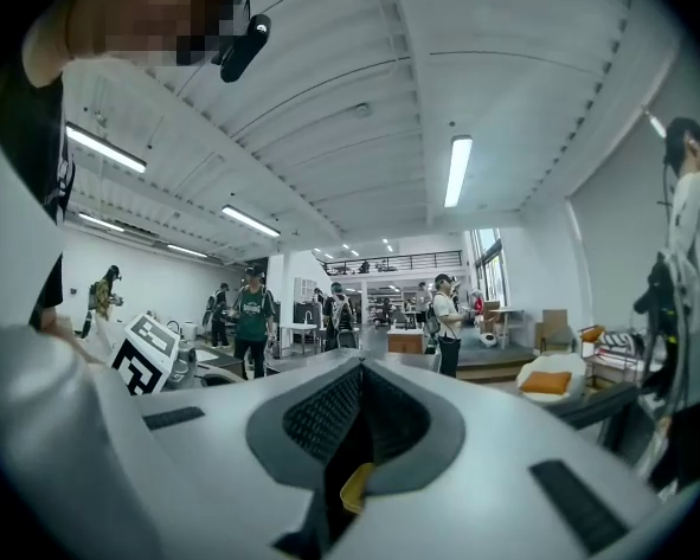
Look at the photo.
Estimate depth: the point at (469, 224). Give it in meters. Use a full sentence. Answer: The scene depth at the point at (469, 224) is 2.82 meters.
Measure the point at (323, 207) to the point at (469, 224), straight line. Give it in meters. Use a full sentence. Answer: distance from the point at (323, 207) to the point at (469, 224) is roughly 2.68 meters
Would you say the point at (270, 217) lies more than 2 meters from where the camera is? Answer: yes
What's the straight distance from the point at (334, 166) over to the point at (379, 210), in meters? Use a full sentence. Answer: distance from the point at (334, 166) to the point at (379, 210) is roughly 1.24 meters
